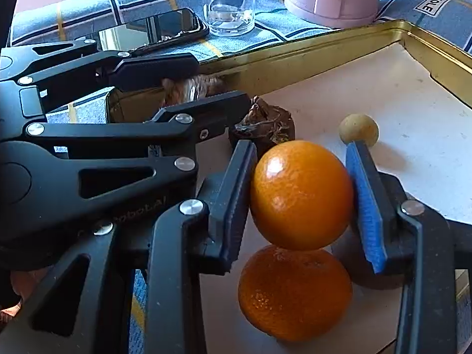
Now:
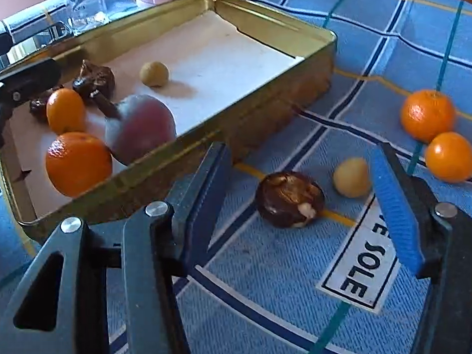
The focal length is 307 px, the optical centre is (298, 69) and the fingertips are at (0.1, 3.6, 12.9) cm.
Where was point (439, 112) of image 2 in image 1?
out of view
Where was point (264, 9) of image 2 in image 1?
out of view
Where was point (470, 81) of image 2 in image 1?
out of view
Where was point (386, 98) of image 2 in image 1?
out of view
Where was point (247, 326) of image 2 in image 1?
out of view
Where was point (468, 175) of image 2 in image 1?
out of view
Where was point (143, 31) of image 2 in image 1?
[322, 58]
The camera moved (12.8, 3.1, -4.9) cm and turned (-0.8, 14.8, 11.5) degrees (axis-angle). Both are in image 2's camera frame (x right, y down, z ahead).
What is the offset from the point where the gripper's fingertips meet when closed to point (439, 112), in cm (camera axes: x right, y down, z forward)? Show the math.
In image 1: out of view, so can't triangulate
Estimated depth: about 22.2 cm
Right of the camera: about 11.1 cm
Down from the camera: about 3.3 cm
From the fingertips = (right, down, depth) - fingertips = (11.1, 3.3, 22.2) - (0.1, 3.6, 12.9) = (11.0, -0.3, 9.3) cm
Is that point where the fingertips would close? no
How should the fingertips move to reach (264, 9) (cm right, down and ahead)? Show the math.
In image 1: out of view, so can't triangulate
Estimated depth: about 32.7 cm
Right of the camera: about -3.8 cm
Down from the camera: about -6.5 cm
From the fingertips = (right, down, depth) - fingertips = (-3.8, -6.5, 32.7) - (0.1, 3.6, 12.9) = (-3.9, -10.1, 19.8) cm
Is that point where the fingertips would close? no
